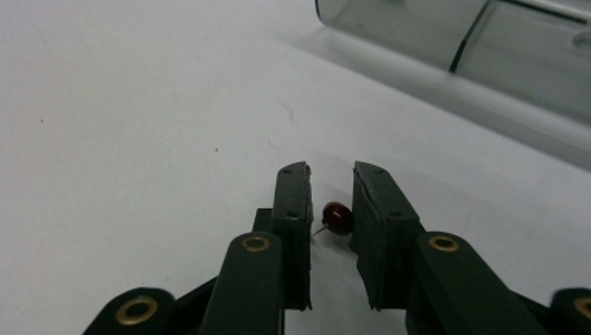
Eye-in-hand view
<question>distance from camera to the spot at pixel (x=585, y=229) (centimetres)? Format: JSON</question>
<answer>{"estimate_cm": 10.6}</answer>
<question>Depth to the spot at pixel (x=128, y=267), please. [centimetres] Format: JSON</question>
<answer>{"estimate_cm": 12.2}</answer>
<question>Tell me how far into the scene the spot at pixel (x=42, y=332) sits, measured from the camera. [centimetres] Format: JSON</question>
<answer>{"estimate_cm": 11.7}</answer>
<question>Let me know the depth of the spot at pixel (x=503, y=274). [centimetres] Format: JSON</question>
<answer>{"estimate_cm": 10.4}</answer>
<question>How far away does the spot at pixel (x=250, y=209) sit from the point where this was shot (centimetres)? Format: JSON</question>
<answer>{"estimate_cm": 12.5}</answer>
